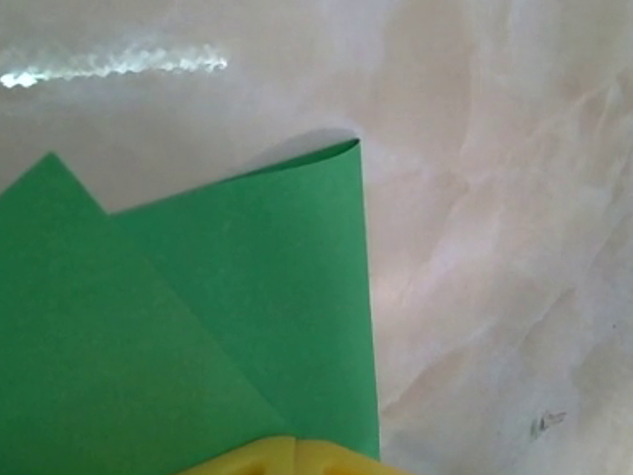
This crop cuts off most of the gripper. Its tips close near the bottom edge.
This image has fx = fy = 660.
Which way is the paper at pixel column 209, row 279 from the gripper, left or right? Left.
